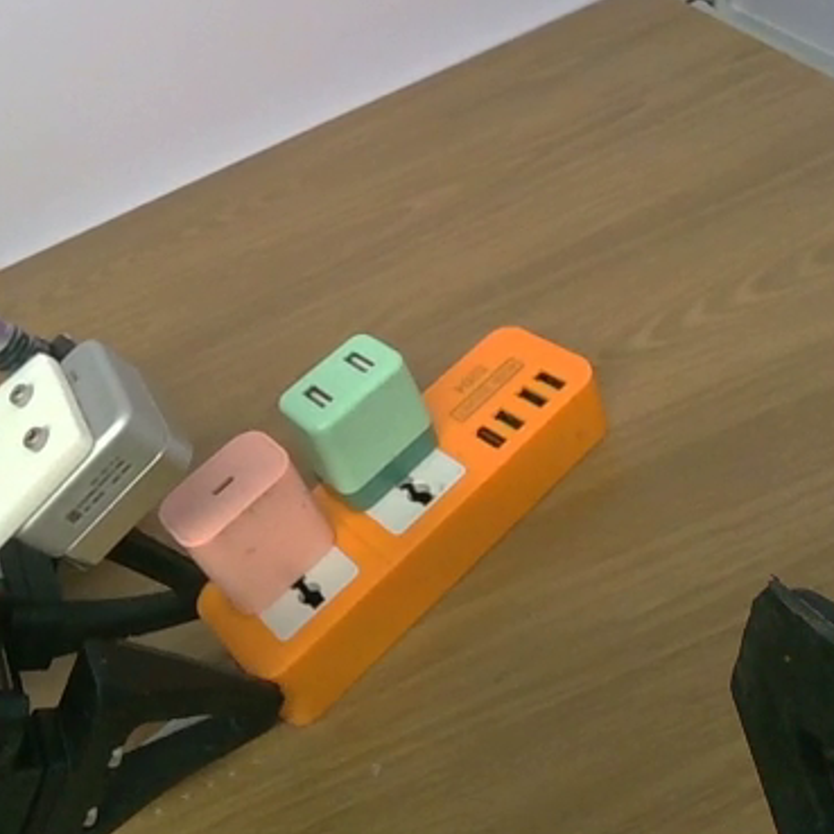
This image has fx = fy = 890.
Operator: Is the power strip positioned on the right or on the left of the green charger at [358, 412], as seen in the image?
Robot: Right
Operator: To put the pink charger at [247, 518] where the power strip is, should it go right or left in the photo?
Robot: Right
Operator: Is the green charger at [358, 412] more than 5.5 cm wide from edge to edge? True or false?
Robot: False
